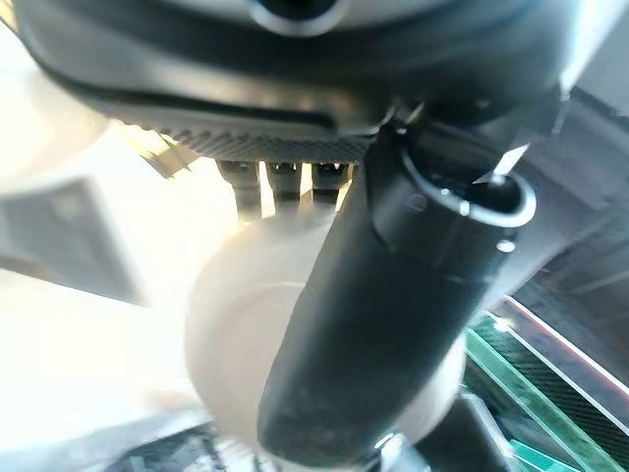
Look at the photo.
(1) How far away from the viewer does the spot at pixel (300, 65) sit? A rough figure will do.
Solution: It's roughly 5 centimeters from the lens.
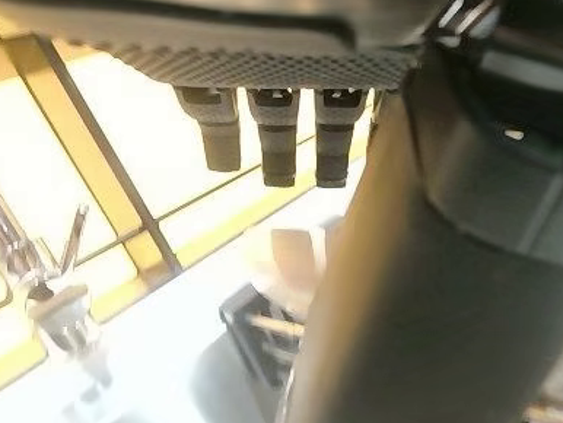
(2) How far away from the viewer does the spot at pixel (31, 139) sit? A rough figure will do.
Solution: It's roughly 50 centimeters from the lens.
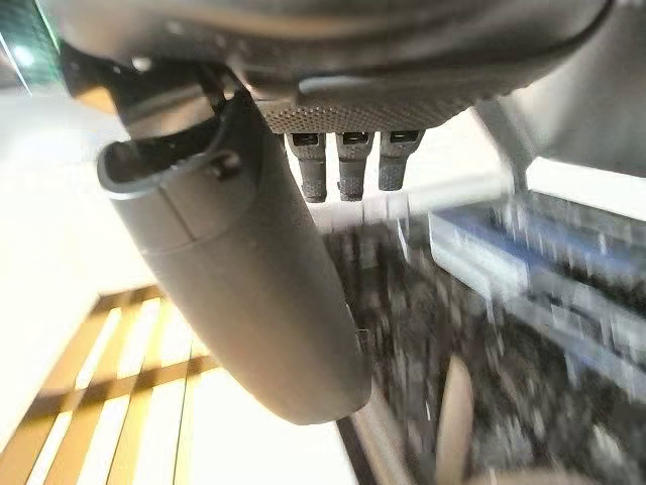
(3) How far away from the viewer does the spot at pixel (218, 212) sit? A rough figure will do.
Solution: It's roughly 5 centimeters from the lens.
